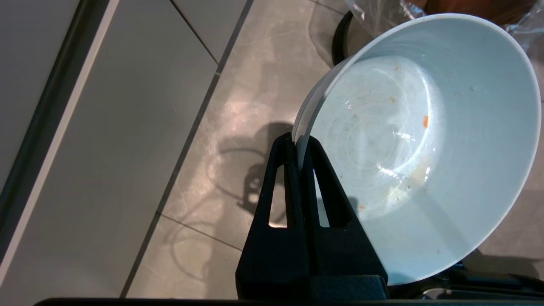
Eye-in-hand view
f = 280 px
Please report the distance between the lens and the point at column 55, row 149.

It's roughly 23.7 cm from the lens.

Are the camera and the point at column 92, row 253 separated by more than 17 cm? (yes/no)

yes

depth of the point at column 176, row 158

About 53.5 cm.

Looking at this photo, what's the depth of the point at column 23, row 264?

Roughly 25.8 cm.

